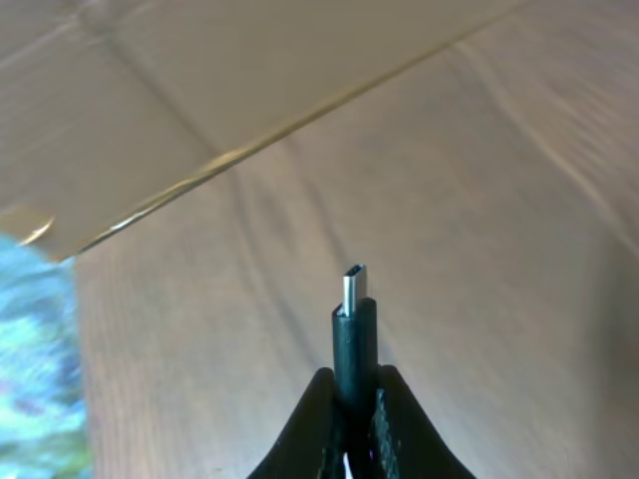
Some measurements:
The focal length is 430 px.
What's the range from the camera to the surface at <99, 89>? 0.361 m.
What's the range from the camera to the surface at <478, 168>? 0.359 m.
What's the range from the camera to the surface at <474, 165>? 0.362 m.
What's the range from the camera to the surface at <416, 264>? 0.341 m.
